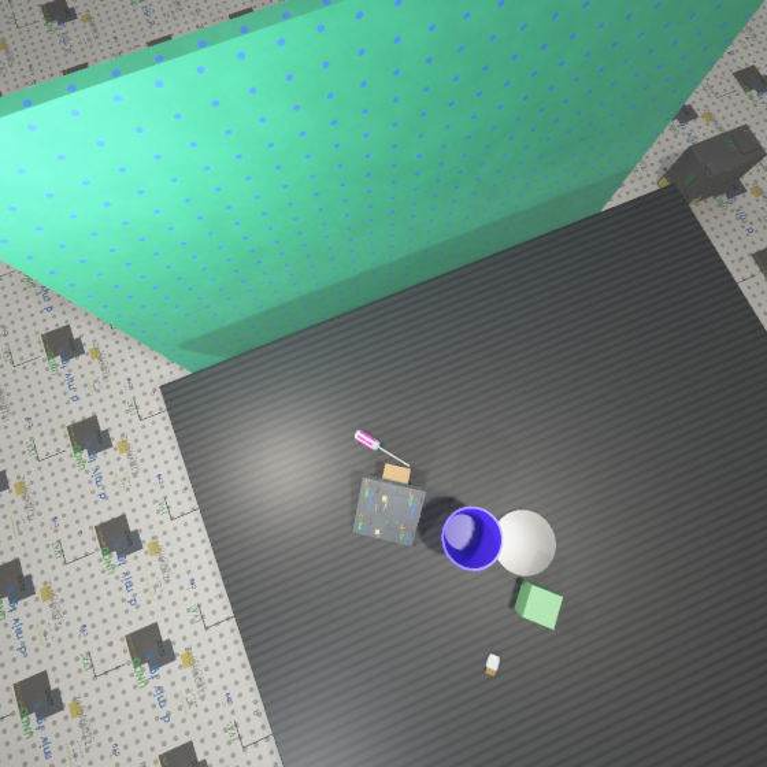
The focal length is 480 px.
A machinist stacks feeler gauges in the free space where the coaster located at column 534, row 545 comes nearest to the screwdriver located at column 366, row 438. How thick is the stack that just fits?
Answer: 7 in
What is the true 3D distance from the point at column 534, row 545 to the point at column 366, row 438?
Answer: 12 in
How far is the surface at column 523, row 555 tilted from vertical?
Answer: 90°
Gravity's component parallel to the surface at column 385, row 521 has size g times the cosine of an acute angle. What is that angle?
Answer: 53°
